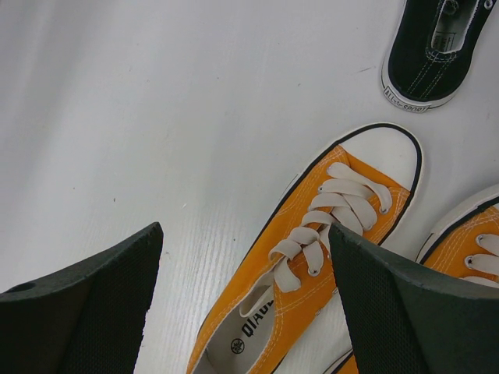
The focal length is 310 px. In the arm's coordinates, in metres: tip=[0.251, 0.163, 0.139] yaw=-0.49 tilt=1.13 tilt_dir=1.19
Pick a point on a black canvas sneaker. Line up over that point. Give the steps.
Black canvas sneaker: at (426, 62)
Going straight down, the gripper lands at: (270, 242)
Offset right in the picture ≈ 0.116 m
Offset up in the picture ≈ 0.118 m
Picture right, in the arm's axes = (cos(yaw), sin(yaw)) = (cos(-0.49), sin(-0.49)) = (0.882, -0.471)
Picture up, in the arm's axes = (-sin(yaw), cos(yaw)) = (0.471, 0.882)
Move = offset right × picture right + offset up × picture up = 0.116 × (0.882, -0.471) + 0.118 × (0.471, 0.882) = (0.158, 0.049) m
Goal = tip + move = (0.251, 0.163) + (0.158, 0.049) = (0.409, 0.212) m
Distance to move = √(0.158² + 0.049²) = 0.165 m
Lined up before moving (within 0.02 m)? 0.165 ≥ 0.02, so no
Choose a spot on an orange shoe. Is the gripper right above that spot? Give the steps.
Orange shoe: at (361, 183)
Going straight down, the gripper lands at: (270, 242)
Offset right in the picture ≈ 0.067 m
Offset up in the picture ≈ 0.039 m
Picture right, in the arm's axes = (cos(yaw), sin(yaw)) = (cos(-0.49), sin(-0.49)) = (0.882, -0.471)
Picture up, in the arm's axes = (-sin(yaw), cos(yaw)) = (0.471, 0.882)
Move = offset right × picture right + offset up × picture up = 0.067 × (0.882, -0.471) + 0.039 × (0.471, 0.882) = (0.077, 0.003) m
Goal = tip + move = (0.251, 0.163) + (0.077, 0.003) = (0.328, 0.166) m
Distance to move = √(0.077² + 0.003²) = 0.077 m
Lined up (within 0.02 m)? 0.077 ≥ 0.02, so no
